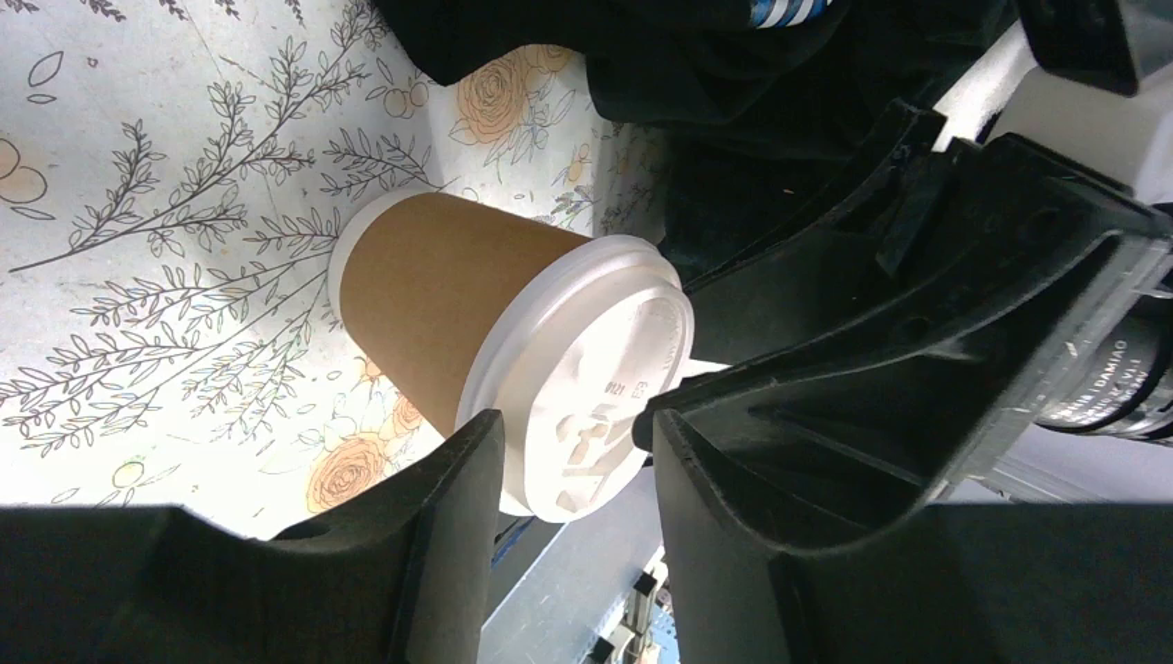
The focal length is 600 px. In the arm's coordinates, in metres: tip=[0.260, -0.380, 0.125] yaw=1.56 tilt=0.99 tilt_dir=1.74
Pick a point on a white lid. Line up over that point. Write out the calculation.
White lid: pixel (588, 342)
Spot straight below the gripper: (470, 356)
Error right in the picture ≈ 0.013 m
Error up in the picture ≈ 0.011 m
Picture right, in the arm's axes = (cos(yaw), sin(yaw)) = (cos(1.56), sin(1.56)) = (0.011, 1.000)
Picture up, in the arm's axes = (-sin(yaw), cos(yaw)) = (-1.000, 0.011)
Move = error right × picture right + error up × picture up = 0.013 × (0.011, 1.000) + 0.011 × (-1.000, 0.011) = (-0.011, 0.013) m
Target = tip + move = (0.260, -0.380) + (-0.011, 0.013) = (0.249, -0.367) m
Distance to move = √((-0.011)² + 0.013²) = 0.017 m
Lined up to begin with (within 0.02 m)? 0.017 < 0.02, so yes
